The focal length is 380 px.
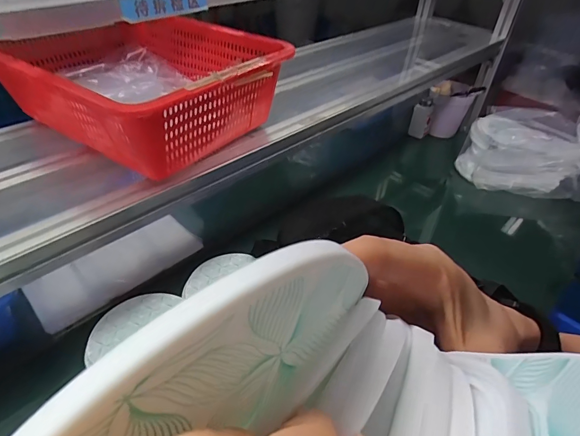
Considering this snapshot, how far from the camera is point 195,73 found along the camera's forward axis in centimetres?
68.0

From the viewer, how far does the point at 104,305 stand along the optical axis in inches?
27.85

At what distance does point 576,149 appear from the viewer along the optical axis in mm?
985

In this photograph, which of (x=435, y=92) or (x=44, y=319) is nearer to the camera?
(x=44, y=319)

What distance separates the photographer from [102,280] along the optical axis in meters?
0.745

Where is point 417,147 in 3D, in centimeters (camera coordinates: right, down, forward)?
(43.8, -23.8, 130.9)

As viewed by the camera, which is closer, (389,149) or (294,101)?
(294,101)

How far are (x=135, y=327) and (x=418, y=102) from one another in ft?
3.384

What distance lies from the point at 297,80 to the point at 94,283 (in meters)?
0.582

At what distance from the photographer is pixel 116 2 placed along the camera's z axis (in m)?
0.483

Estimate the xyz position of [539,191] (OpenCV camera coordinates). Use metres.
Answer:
(0.691, -0.071, 1.038)

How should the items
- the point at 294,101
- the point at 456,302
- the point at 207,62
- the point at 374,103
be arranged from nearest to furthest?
1. the point at 456,302
2. the point at 207,62
3. the point at 374,103
4. the point at 294,101

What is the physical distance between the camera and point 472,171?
1037 millimetres

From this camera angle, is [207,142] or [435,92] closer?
[207,142]

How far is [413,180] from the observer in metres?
1.547

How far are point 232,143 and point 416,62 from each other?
796 mm

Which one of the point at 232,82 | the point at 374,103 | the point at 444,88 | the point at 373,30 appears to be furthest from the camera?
the point at 444,88

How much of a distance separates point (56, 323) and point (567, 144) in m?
1.272

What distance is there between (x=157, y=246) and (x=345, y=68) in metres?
0.574

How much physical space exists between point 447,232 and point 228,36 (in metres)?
1.122

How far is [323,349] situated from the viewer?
0.332ft

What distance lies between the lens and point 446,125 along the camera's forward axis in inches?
49.96

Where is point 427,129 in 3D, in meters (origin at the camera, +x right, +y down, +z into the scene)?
(0.455, -0.292, 1.265)
